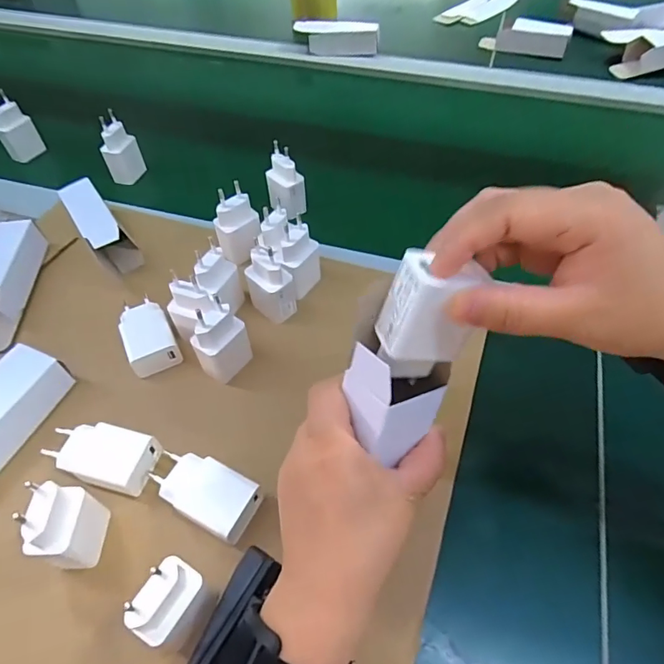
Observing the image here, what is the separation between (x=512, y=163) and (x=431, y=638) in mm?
607

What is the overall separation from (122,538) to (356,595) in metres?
0.184

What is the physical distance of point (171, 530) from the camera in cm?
32.0

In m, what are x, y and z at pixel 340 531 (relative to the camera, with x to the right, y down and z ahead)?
(0.004, 0.094, 0.221)

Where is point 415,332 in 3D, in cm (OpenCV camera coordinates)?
(3.8, 0.0, 21.3)

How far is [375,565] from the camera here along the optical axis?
22.3 cm

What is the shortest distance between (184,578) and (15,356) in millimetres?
235

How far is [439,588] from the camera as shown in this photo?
29.8 centimetres

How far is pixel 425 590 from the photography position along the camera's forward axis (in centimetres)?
29.8

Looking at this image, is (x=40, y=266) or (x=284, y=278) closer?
(x=284, y=278)

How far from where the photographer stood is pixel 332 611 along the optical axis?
216 mm

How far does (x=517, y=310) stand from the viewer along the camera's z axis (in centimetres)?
19.0

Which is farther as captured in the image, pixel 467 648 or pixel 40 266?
pixel 40 266

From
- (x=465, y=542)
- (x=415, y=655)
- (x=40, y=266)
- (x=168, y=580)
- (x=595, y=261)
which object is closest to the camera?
(x=595, y=261)

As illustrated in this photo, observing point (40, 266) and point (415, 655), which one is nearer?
point (415, 655)

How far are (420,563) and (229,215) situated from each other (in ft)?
1.080

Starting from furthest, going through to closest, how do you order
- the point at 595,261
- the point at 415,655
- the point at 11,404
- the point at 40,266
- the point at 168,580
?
1. the point at 40,266
2. the point at 11,404
3. the point at 415,655
4. the point at 168,580
5. the point at 595,261

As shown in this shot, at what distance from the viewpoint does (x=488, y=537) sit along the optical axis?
1.027ft

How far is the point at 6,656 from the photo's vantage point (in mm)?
277

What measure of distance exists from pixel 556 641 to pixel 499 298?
0.731 feet

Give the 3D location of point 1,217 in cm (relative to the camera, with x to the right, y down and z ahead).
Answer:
(-35.1, -12.2, 50.1)

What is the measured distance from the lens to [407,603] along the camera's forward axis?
29.6 cm

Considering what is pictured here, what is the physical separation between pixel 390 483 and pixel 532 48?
78.7 cm
